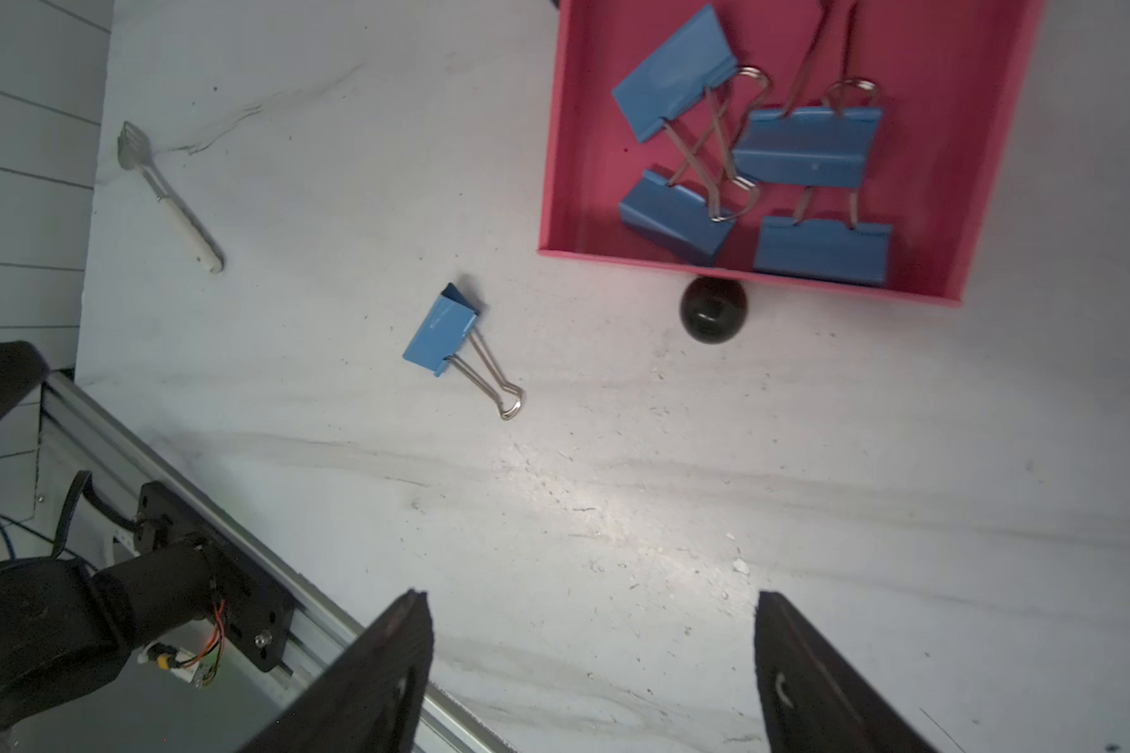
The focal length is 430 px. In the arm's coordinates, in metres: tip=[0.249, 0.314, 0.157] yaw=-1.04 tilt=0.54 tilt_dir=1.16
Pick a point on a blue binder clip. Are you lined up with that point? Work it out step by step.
Blue binder clip: at (829, 250)
Spot straight below the gripper: (684, 466)
Error right in the image ≈ 0.063 m
Error up in the image ≈ 0.097 m
Image right, in the arm's axes = (cos(yaw), sin(yaw)) = (cos(-1.04), sin(-1.04)) = (0.506, -0.862)
Image up, in the arm's axes = (-sin(yaw), cos(yaw)) = (0.862, 0.506)
Move = error right · image right + error up · image up = 0.063 · (0.506, -0.862) + 0.097 · (0.862, 0.506) = (0.115, -0.005) m
Target = tip + move = (0.249, 0.314) + (0.115, -0.005) = (0.364, 0.309) m
Length of the move = √(0.115² + (-0.005)²) = 0.115 m
Lined up (within 0.02 m)? 0.115 ≥ 0.02, so no
